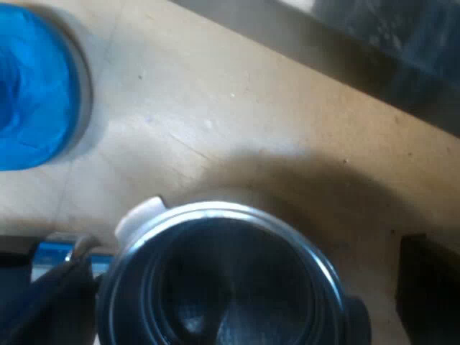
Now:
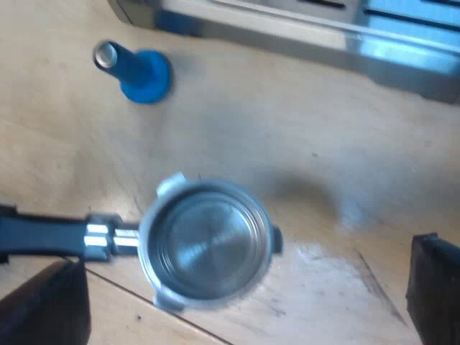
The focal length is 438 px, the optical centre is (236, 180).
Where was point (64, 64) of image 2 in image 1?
out of view
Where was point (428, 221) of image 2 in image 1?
out of view
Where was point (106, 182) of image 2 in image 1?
out of view
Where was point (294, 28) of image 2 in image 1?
out of view
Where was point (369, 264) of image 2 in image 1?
out of view
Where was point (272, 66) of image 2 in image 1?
[394, 137]
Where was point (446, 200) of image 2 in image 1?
out of view
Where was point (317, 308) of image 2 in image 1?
out of view
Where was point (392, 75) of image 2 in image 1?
out of view
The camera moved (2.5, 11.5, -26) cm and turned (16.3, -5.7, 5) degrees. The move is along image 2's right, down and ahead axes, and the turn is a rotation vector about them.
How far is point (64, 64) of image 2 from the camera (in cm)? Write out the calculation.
Match in image 1: out of view, so can't triangulate
Estimated depth ≈ 44.3 cm
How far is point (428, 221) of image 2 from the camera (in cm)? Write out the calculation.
Match in image 1: out of view, so can't triangulate
Estimated depth ≈ 33.0 cm
